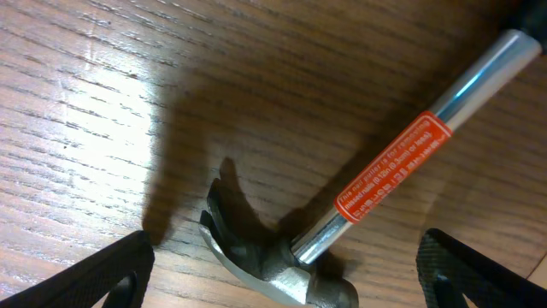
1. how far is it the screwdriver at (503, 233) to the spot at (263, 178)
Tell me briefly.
No screwdriver in view, so I can't say.
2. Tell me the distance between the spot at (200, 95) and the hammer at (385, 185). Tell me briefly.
Somewhere around 56 millimetres.
